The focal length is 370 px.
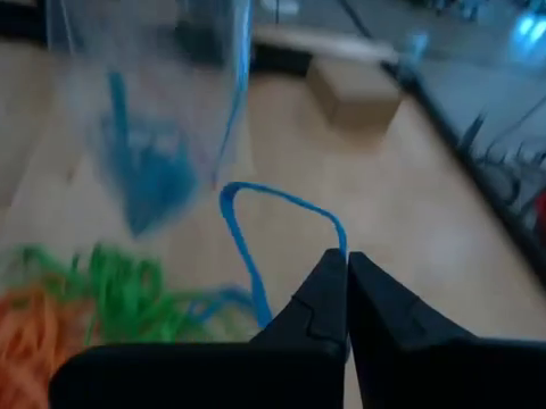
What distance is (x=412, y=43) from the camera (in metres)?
3.099

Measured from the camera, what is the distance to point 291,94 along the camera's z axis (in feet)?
1.816

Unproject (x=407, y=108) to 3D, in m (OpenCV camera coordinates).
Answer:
(0.226, -0.161, 0.600)

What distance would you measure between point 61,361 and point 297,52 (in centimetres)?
54.9

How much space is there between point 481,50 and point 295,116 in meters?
3.729

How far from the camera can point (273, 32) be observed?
67.0 centimetres

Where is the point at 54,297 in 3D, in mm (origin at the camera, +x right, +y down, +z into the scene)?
(-153, 65, 272)

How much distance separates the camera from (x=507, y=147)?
216.4cm

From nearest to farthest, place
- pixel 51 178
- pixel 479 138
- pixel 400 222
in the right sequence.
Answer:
pixel 51 178, pixel 400 222, pixel 479 138

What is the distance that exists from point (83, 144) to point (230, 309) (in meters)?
0.238

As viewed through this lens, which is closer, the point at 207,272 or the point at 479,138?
the point at 207,272

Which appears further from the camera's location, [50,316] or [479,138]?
[479,138]

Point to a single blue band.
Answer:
(269,222)

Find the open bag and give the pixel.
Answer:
(149, 102)

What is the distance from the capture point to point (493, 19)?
4.172 meters

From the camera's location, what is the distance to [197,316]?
289mm

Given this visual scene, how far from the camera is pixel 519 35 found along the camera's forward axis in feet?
13.002

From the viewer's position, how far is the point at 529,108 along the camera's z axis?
267.8cm

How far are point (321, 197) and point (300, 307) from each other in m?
0.345
